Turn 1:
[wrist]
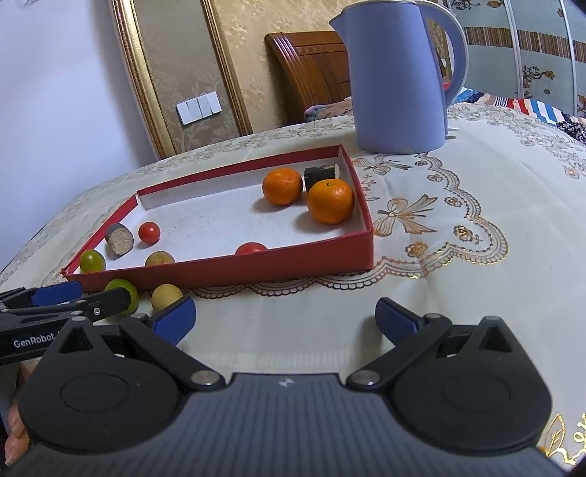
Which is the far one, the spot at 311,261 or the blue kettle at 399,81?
blue kettle at 399,81

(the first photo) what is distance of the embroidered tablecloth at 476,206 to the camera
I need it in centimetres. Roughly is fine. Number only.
21

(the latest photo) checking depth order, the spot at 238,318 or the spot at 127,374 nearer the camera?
spot at 127,374

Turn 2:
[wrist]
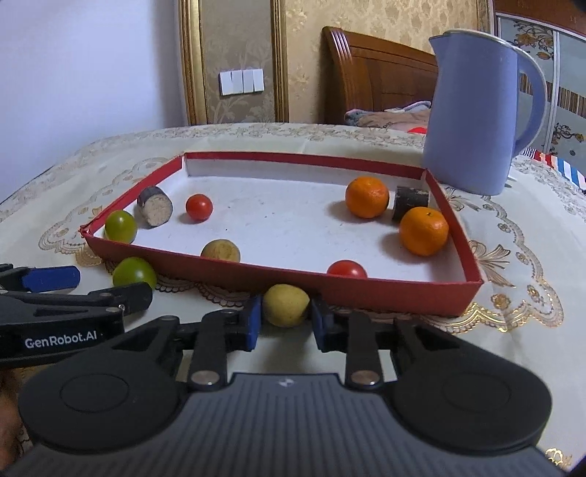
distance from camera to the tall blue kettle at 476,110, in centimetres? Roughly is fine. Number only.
27

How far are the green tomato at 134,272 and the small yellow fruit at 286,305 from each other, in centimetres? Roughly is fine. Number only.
11

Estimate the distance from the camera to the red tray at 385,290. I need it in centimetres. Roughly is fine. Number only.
15

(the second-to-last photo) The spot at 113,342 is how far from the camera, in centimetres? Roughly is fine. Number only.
7

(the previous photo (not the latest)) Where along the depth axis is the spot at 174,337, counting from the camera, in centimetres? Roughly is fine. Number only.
10

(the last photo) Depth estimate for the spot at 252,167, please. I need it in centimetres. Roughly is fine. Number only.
33

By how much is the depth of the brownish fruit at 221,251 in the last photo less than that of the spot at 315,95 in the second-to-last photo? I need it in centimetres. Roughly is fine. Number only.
95

